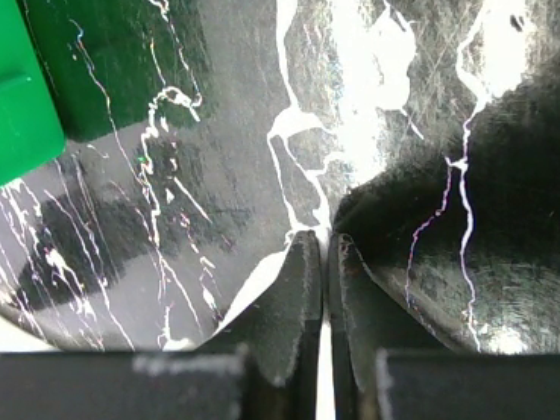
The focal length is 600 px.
Question: More than 200mm between the camera and the spot at <513, 238>? Yes or no?
Answer: No.

Question: Compute the depth of the spot at <43, 375> in camera coordinates. Tell me briefly.
Answer: The scene depth at the spot at <43, 375> is 36mm.

Question: Which is farther from the spot the photo was taken from, the spot at <352, 191> or the spot at <122, 366>? Use a full sentence.
Answer: From the camera's viewpoint, the farther of the spot at <352, 191> and the spot at <122, 366> is the spot at <352, 191>.

Question: Between the spot at <453, 225> and the spot at <50, 44>, what's closest to the camera? Use a full sentence.
Answer: When the spot at <453, 225> and the spot at <50, 44> are compared by distance to the camera, the closer is the spot at <453, 225>.

Question: Estimate the camera's range to the spot at <135, 153>. Tell me briefly.
Answer: The spot at <135, 153> is at a depth of 205mm.

Question: Not the pixel distance, the real one: how far is the spot at <513, 238> from the spot at <135, 153>? Use a full sentence.
Answer: The direct distance between the spot at <513, 238> and the spot at <135, 153> works out to 134mm.

Question: For the log: distance between the spot at <122, 366> and the spot at <352, 191>? Use a full sentence.
Answer: Measured point to point, the spot at <122, 366> and the spot at <352, 191> are 109mm apart.

